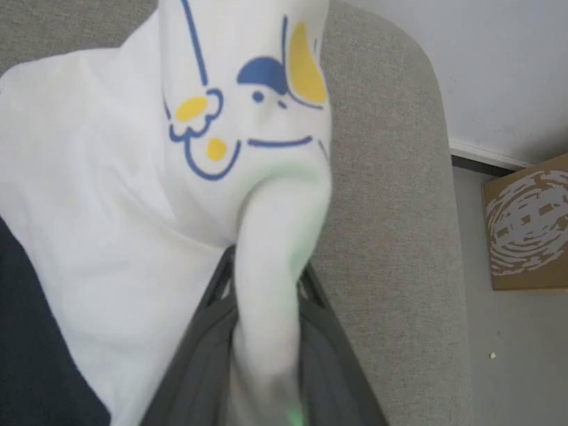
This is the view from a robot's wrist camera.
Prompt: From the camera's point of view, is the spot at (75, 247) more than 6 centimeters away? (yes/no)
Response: yes

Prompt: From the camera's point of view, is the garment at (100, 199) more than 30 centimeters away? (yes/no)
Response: no

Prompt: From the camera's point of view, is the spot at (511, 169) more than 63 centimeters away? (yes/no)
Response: yes

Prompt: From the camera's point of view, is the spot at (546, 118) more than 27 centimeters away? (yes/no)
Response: yes

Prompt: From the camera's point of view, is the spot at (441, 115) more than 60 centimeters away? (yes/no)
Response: no

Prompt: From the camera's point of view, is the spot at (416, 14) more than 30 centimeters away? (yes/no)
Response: yes

